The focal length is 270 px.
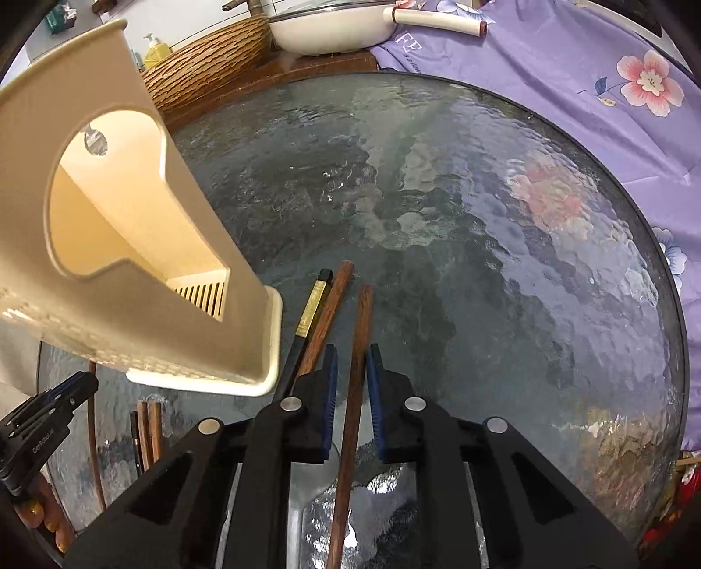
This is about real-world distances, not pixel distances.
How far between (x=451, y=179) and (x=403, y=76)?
0.26 metres

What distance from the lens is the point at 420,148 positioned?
0.21 m

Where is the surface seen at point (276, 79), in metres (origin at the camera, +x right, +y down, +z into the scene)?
(-0.143, -0.394, 0.399)

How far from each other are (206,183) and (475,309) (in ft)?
0.89

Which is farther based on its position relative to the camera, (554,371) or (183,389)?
(183,389)

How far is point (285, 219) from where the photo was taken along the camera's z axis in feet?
0.62

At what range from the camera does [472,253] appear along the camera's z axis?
0.501 ft

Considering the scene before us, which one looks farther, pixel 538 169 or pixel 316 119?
pixel 316 119

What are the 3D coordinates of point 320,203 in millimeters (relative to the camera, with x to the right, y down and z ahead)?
(-22, -58, 193)

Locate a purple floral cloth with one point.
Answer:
(614,88)

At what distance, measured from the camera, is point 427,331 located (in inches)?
5.32

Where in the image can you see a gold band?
[314, 305]

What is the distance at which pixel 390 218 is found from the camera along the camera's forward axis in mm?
175

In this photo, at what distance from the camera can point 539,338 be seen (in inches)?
4.75

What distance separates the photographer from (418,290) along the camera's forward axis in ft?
0.48

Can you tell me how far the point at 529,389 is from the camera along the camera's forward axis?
0.359 feet

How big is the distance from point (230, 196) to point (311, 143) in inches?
3.68

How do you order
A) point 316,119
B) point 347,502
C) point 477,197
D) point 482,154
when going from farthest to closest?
point 316,119
point 482,154
point 477,197
point 347,502

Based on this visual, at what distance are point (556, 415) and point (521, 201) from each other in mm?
150
